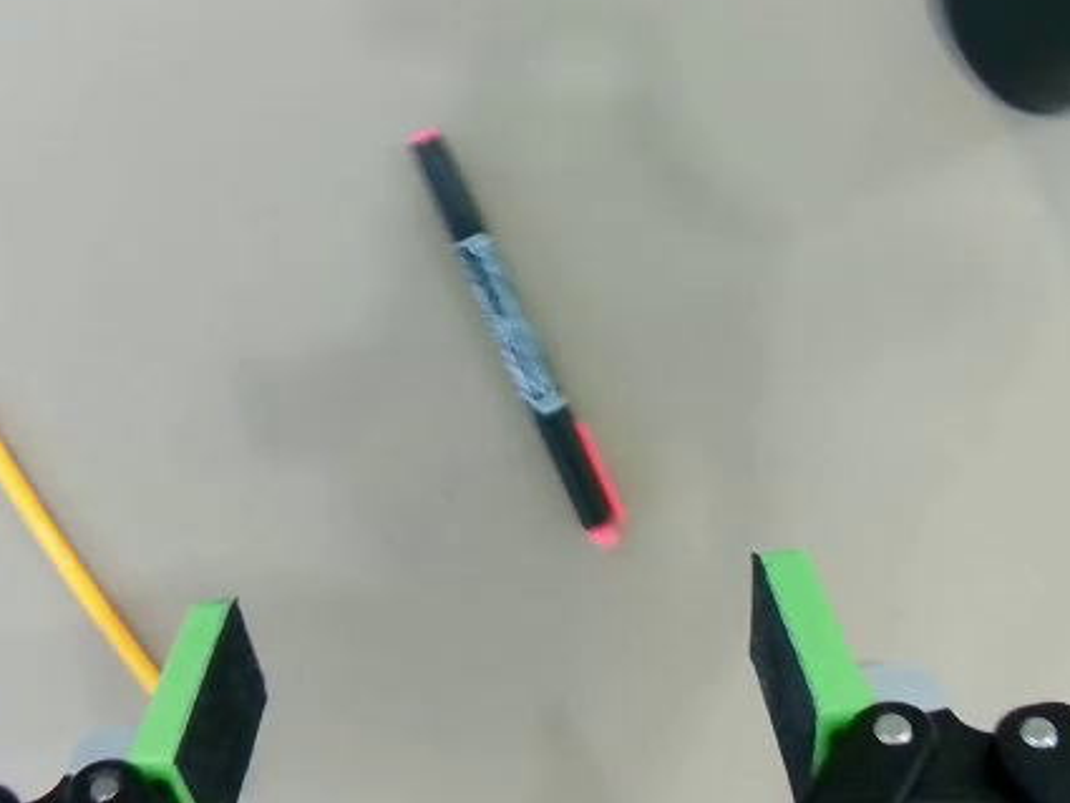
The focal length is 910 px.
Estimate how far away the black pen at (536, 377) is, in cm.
27.7
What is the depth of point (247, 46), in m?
0.260
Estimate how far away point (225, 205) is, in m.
0.269
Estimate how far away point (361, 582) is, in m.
0.291
